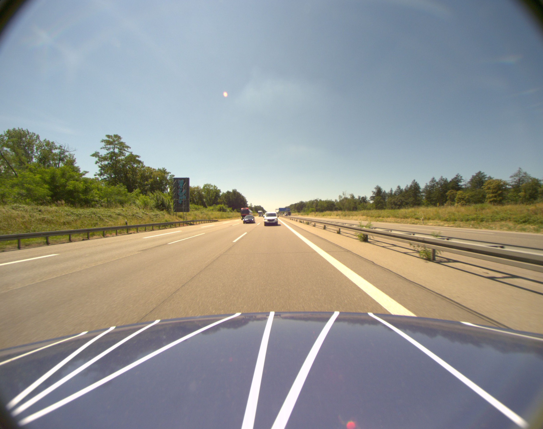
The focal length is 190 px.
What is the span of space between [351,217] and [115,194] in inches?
2222

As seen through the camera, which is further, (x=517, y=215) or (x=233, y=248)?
(x=517, y=215)

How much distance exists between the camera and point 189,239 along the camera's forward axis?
13.6 m

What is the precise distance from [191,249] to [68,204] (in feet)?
69.7

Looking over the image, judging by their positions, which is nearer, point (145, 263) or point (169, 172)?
point (145, 263)

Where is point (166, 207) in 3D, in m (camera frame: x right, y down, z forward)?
(-20.05, -1.64, 35.90)

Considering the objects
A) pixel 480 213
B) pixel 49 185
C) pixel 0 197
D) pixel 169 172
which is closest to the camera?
pixel 0 197

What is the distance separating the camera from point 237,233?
16672mm

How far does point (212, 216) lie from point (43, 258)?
140ft

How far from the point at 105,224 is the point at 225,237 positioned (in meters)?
13.6

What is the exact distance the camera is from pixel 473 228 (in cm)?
2303

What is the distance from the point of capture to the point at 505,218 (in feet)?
70.8

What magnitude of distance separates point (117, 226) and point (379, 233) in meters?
23.1

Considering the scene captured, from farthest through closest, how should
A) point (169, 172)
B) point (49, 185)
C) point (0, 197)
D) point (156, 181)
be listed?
point (169, 172) > point (156, 181) > point (49, 185) > point (0, 197)

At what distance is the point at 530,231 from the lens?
60.4 ft

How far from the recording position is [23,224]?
13.0 m

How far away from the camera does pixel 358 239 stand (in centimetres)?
1136

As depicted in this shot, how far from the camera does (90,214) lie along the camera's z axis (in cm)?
1853

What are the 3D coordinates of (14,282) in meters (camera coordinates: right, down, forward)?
(-7.04, 1.80, 5.21)

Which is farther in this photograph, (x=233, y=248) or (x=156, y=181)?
(x=156, y=181)

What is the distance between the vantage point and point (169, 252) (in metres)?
8.87

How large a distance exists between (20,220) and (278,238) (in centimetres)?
1764

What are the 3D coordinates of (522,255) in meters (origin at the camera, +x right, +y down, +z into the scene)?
(9.96, 1.53, 7.60)
